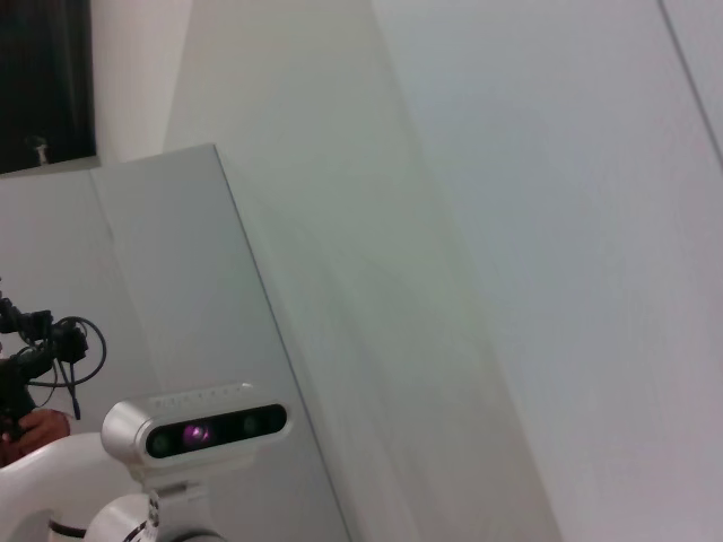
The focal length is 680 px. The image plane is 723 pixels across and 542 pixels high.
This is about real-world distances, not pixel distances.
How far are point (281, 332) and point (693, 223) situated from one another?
115.3 cm

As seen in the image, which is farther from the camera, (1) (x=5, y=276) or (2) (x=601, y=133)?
(1) (x=5, y=276)

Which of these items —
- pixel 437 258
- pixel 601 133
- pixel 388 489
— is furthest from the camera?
pixel 388 489

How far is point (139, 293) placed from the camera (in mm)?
1507

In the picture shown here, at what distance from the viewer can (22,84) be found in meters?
3.445

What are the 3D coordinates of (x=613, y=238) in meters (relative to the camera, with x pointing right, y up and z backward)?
(0.205, 0.029, -0.575)

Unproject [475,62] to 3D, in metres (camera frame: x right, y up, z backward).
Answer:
(0.101, 0.199, -0.650)

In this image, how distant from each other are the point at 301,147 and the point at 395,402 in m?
0.473

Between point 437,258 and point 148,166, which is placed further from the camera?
point 148,166

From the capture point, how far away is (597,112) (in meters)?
0.544

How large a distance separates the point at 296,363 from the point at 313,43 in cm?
72.9

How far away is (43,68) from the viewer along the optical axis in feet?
11.043

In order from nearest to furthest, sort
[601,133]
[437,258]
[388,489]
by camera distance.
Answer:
[601,133], [437,258], [388,489]

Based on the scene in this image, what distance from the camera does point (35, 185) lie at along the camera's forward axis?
150.4 centimetres

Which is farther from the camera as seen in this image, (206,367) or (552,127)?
(206,367)

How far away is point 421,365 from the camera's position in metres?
1.037

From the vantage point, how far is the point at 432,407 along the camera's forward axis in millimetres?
1045

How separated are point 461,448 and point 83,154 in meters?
3.370

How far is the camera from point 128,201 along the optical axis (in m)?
1.546

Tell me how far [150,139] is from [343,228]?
126.9cm

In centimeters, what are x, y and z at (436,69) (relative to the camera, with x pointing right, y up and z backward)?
(7.0, 21.0, -70.5)

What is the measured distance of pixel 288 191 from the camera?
1307 mm

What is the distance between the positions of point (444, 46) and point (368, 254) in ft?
1.485
